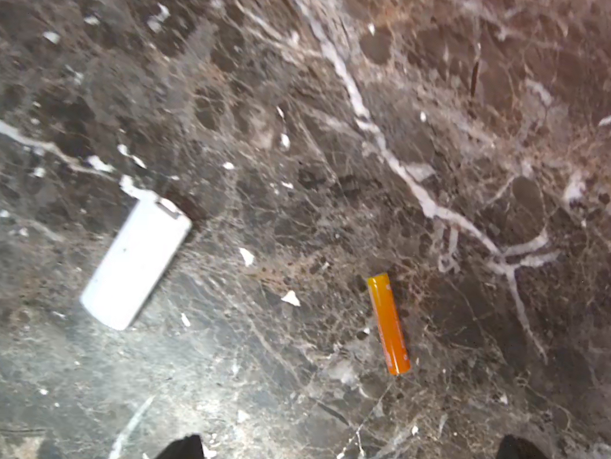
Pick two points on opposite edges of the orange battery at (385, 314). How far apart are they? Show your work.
Actual span ≈ 4.4 cm
Opposite edges: (376, 275), (400, 373)
Apparent span = √((400 − 376)² + (373 − 275)²) = 101 px
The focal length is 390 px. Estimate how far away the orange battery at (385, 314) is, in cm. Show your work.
Distance from the camera = focal length × actual span / apparent span = 390 × 4.4 / 101 = 17.0 cm
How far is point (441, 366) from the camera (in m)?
0.187
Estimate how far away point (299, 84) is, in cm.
18.6
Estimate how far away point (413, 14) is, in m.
0.187
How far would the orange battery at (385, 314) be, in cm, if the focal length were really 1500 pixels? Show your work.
Distance from the camera = focal length × actual span / apparent span = 1500 × 4.4 / 101 = 65.3 cm
